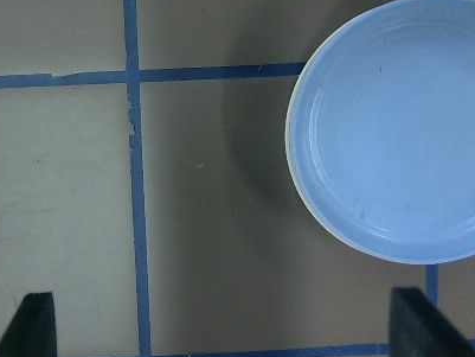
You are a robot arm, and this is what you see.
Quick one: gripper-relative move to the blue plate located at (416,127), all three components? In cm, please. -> 18.0 cm right, then 1.0 cm up, then 28.0 cm forward.
